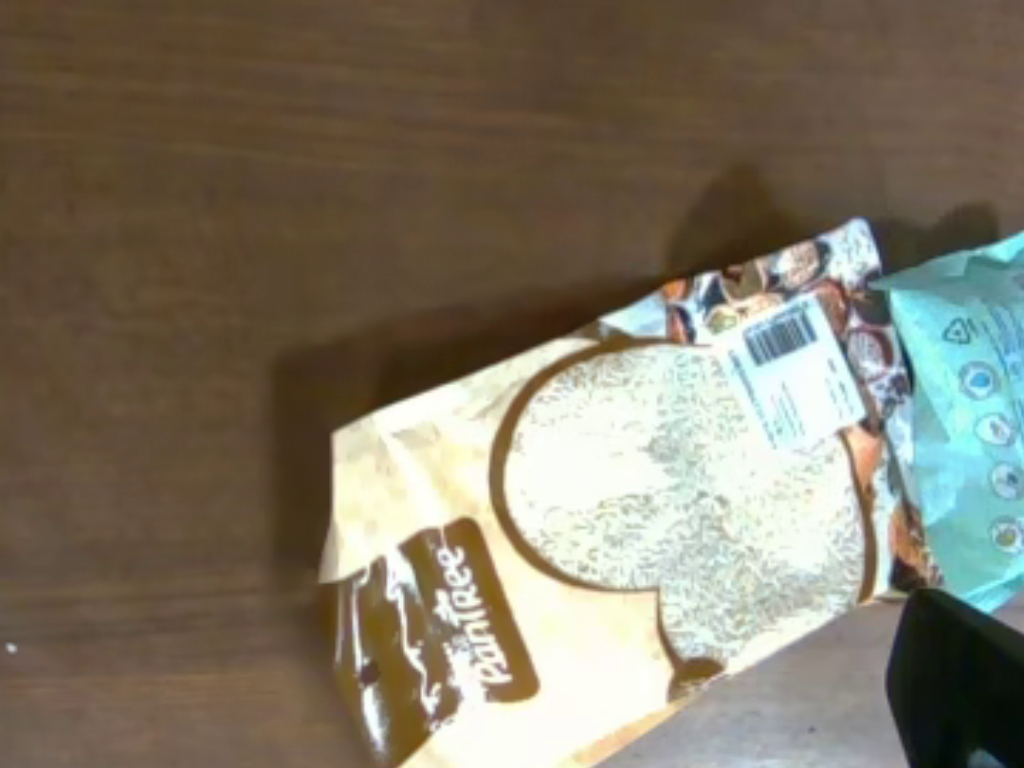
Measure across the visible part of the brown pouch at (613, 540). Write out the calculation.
True size ≈ 22.3 cm
Edge pixels: (336, 663), (906, 412)
Apparent size = sqrt((906 - 336)^2 + (663 - 412)^2) = 623 px
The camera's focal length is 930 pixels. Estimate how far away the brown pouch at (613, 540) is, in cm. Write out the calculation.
Distance = focal length * true size / apparent size = 930 * 22.3 / 623 = 33.3 cm
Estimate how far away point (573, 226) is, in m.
0.335
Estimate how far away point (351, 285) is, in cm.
32.3
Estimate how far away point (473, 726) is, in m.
0.317
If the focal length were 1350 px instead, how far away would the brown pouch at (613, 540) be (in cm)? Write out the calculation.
Distance = focal length * true size / apparent size = 1350 * 22.3 / 623 = 48.3 cm
